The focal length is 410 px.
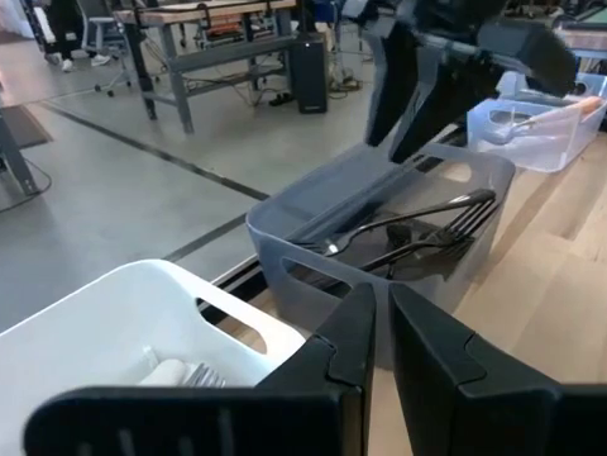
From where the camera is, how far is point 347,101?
394.2 cm

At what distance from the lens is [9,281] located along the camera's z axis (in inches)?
75.01

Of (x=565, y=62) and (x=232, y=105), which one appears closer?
(x=565, y=62)

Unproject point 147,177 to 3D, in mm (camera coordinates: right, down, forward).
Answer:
(-1006, -324, 2779)

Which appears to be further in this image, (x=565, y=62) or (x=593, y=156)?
(x=593, y=156)

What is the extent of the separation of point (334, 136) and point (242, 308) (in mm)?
3082

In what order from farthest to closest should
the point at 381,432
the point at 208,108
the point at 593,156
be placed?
the point at 208,108 > the point at 593,156 > the point at 381,432

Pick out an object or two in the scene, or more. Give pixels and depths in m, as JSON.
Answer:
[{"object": "orange handle", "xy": [559, 114], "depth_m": 0.440}]

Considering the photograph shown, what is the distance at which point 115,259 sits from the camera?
1996 millimetres

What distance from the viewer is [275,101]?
4008mm

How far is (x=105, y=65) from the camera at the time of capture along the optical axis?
18.202 feet

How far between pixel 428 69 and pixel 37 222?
260.2 cm

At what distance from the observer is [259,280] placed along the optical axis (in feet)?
1.089

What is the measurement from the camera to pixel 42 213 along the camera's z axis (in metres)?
2.450

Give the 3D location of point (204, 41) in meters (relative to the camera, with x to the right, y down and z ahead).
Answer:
(-0.870, -1.655, 3.741)

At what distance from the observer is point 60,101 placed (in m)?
4.575

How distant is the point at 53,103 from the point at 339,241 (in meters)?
5.064
